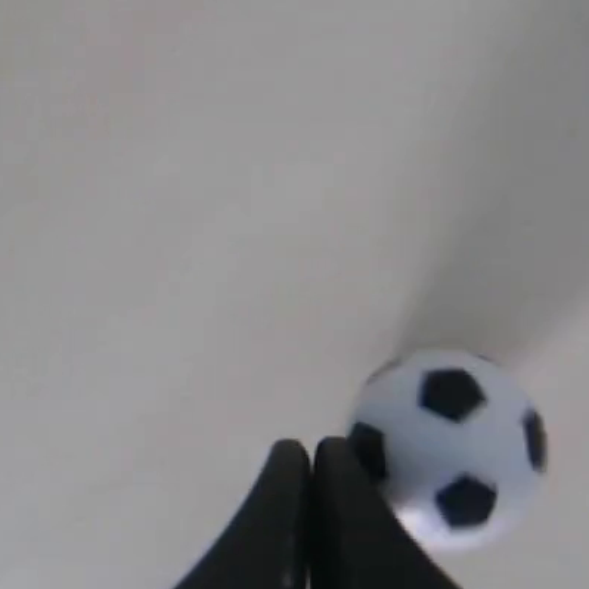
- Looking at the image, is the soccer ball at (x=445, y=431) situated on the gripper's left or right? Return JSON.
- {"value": "right"}
